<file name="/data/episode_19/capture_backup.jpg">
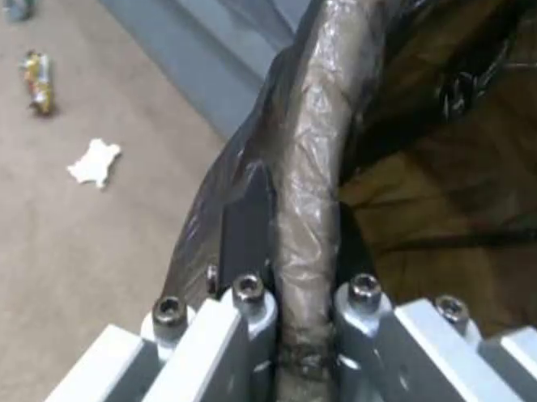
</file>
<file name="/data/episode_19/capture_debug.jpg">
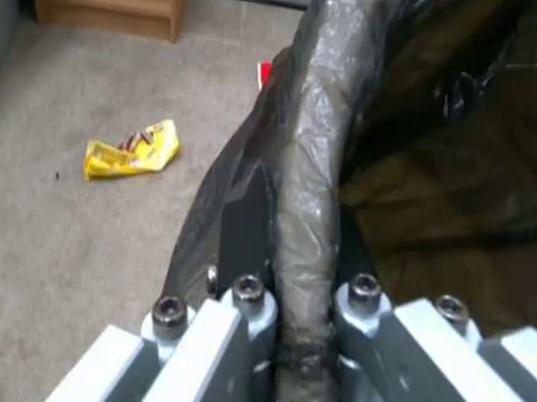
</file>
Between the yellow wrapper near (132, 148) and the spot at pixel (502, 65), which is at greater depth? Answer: The yellow wrapper near (132, 148) is farther.
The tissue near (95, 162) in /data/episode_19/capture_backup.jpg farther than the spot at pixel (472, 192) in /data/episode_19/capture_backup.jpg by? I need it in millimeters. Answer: That's about 550 mm.
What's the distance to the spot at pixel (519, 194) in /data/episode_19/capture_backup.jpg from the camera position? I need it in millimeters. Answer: Estimated at 224 mm.
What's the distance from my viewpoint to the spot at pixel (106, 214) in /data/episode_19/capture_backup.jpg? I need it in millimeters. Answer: Approximately 714 mm.
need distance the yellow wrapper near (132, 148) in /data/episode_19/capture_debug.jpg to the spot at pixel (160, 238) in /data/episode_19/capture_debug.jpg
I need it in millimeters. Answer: Best guess: 180 mm.
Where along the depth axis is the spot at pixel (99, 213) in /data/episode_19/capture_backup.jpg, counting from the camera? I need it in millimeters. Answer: 711 mm, roughly.
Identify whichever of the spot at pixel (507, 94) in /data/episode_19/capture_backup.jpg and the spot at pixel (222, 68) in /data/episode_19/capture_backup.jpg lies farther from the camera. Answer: The spot at pixel (222, 68) in /data/episode_19/capture_backup.jpg.
